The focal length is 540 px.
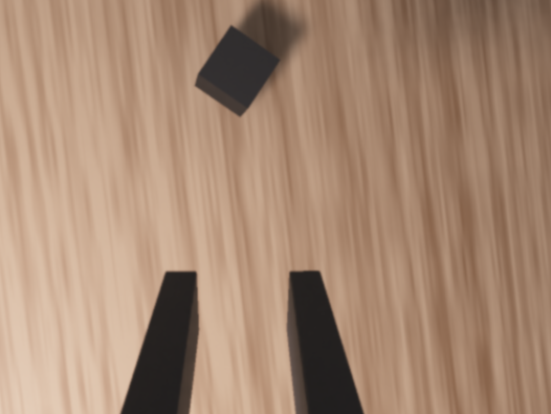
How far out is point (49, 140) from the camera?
24.5cm

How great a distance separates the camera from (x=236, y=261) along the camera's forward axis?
264 mm

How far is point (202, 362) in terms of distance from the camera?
0.26 meters

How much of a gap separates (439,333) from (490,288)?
0.04 meters

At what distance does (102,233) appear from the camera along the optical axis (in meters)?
0.25

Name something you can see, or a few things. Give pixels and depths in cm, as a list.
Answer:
- cube (236,71): 23.5 cm

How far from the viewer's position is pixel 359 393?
27.8cm

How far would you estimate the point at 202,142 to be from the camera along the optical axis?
0.850 ft

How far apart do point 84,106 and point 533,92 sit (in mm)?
233

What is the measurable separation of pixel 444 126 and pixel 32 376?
0.23 m

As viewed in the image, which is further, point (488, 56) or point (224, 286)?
point (488, 56)

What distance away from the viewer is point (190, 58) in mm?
257

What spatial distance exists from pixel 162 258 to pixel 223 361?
2.28 inches

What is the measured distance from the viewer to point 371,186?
277 mm

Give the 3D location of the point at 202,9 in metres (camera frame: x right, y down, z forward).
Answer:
(-0.035, -0.095, 0.257)

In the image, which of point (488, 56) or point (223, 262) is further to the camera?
point (488, 56)

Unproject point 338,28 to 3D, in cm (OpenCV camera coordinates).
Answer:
(3.2, -9.0, 27.1)
